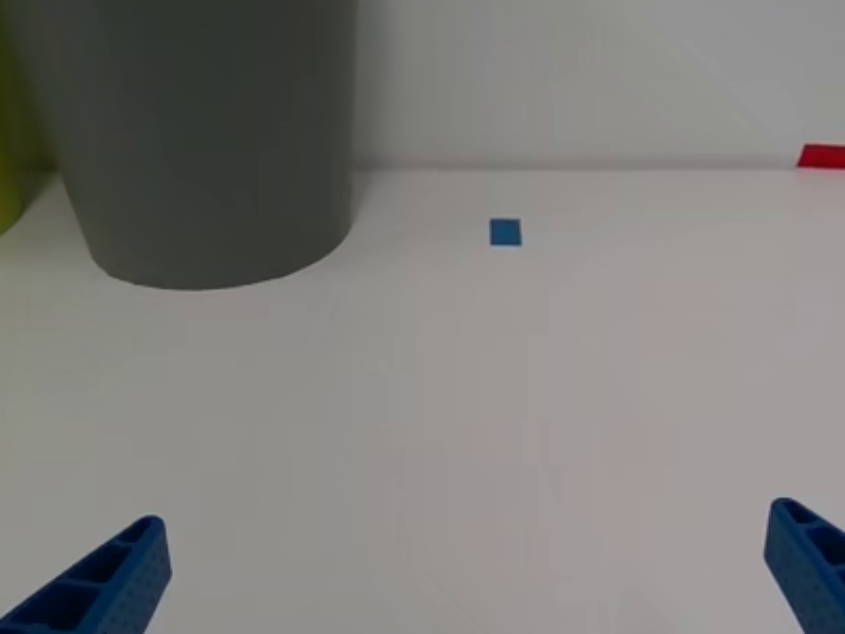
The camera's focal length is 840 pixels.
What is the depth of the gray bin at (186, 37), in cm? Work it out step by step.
Real size ≈ 16.3 cm
Edges: (18, 48), (352, 51)
Size in pixels = sqrt((352 - 18)^2 + (51 - 48)^2) = 334 px
Depth = focal length * real size / size in pixels = 840 * 16.3 / 334 = 41.0 cm
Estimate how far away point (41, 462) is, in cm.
32.9
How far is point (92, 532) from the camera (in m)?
0.297
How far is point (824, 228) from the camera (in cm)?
53.3
